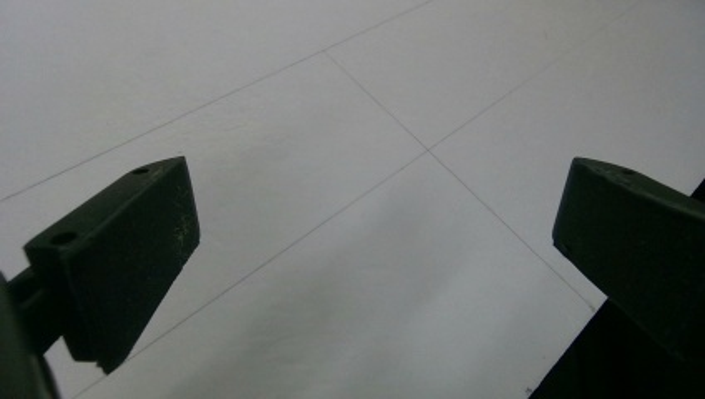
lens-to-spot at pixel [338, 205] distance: 17.2 cm
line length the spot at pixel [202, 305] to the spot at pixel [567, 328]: 15.4 cm
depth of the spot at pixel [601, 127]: 21.4 cm
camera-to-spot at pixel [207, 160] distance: 17.6 cm
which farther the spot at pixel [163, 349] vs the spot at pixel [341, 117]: The spot at pixel [341, 117]
